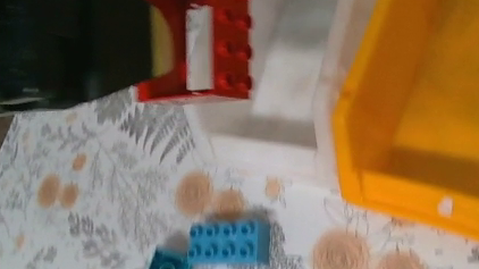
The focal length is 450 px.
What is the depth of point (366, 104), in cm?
26.4
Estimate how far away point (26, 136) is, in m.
0.572
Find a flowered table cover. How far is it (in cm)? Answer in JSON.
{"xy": [103, 182], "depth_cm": 46.4}
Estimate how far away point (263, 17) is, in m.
0.385
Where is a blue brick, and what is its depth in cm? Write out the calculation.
Pixel: (235, 242)
Edges: (228, 221), (228, 262)
Span in the image = 262 - 221 = 41 px
Actual span ≈ 3.0 cm
Distance = focal length * actual span / span in the image = 450 * 3.0 / 41 = 32.9 cm
